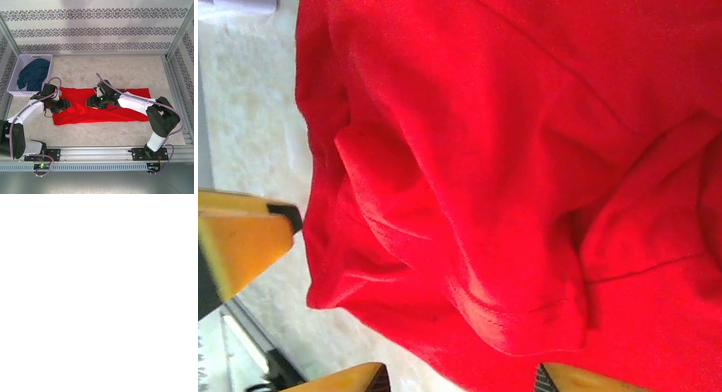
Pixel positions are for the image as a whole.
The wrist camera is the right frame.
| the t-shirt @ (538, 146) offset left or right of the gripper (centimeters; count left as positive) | -2.9 |
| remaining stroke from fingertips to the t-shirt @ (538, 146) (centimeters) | 7.7 |
